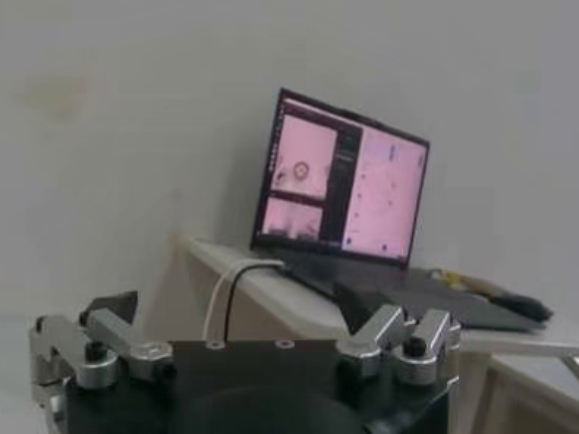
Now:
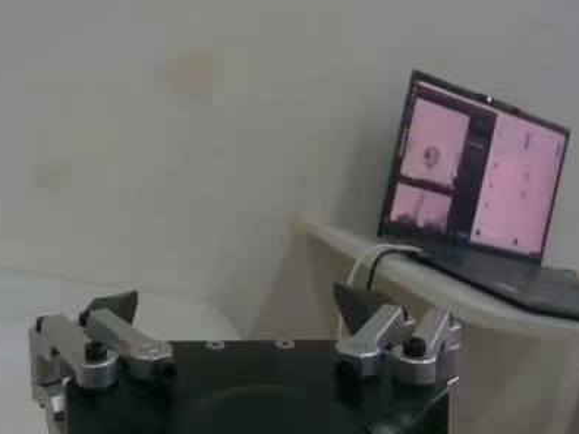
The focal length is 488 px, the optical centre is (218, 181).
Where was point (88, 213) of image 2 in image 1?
out of view
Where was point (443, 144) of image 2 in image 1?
[312, 158]
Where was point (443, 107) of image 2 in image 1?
[311, 123]
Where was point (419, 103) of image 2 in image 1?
[288, 119]
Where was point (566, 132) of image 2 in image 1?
[426, 144]
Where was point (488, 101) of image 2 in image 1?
[354, 117]
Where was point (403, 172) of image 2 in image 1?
[274, 186]
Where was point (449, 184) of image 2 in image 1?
[319, 196]
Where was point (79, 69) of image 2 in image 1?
out of view
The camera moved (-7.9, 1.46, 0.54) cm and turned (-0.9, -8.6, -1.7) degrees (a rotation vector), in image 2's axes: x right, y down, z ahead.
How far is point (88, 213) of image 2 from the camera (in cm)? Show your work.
In image 1: out of view, so can't triangulate
Depth ≈ 68.7 cm
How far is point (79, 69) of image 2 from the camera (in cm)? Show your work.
In image 1: out of view, so can't triangulate
Depth ≈ 66.0 cm
